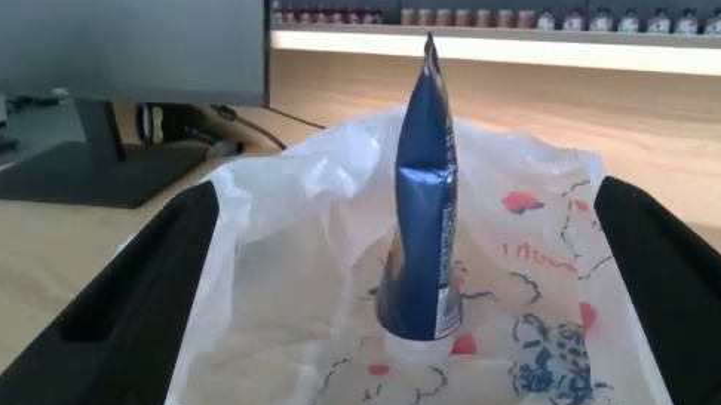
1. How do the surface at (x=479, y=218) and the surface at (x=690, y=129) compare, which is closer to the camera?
the surface at (x=479, y=218)
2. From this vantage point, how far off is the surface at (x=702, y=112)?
roughly 44.8 cm
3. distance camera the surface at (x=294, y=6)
roughly 209.4 cm
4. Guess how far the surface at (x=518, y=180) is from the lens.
roughly 35.5 cm
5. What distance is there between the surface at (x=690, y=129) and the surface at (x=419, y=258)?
roughly 36.4 cm
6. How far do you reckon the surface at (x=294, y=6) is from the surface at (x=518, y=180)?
roughly 195.9 cm
